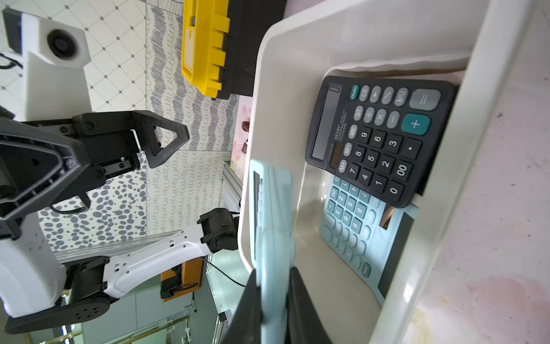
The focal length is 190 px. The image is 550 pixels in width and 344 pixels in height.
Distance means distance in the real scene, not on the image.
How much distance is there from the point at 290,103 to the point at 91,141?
22.9 cm

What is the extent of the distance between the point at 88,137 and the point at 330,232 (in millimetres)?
325

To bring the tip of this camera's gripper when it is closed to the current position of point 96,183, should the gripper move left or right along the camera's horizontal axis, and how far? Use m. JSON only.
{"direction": "left", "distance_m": 0.175}

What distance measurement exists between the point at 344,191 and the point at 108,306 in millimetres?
493

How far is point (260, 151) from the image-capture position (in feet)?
0.884

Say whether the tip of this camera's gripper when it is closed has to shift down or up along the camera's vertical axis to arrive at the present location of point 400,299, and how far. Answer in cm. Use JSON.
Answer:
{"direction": "down", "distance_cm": 2.0}

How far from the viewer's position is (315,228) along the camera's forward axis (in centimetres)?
34.3

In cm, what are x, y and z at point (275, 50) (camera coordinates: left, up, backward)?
(-0.4, 12.9, -22.7)

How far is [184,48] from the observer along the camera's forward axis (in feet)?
1.480

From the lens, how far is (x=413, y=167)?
0.188m

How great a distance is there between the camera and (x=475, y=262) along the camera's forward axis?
0.188 m

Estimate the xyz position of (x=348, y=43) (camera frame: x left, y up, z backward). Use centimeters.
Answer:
(-7.4, 11.3, -18.7)

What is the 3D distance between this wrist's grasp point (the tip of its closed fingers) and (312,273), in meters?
0.200

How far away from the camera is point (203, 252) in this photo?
0.429 metres

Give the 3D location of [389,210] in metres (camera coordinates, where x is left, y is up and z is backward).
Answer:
(-0.136, -0.046, -0.224)

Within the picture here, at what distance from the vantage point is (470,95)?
0.085 metres

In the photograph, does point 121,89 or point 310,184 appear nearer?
point 310,184

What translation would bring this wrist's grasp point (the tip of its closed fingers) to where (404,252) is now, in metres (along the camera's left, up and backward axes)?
(-0.073, 0.007, -0.012)

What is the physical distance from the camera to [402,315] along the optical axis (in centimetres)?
11.1

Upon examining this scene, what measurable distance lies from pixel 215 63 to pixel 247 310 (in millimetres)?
402

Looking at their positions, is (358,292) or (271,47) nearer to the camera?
(271,47)

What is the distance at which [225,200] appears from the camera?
0.751m

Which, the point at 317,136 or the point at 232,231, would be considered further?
the point at 232,231

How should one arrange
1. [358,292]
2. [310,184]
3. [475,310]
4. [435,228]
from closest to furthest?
[435,228] < [475,310] < [358,292] < [310,184]

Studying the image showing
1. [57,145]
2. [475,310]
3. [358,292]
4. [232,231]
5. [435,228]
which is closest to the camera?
[435,228]

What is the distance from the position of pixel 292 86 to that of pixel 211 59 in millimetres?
205

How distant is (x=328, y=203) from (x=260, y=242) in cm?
25.3
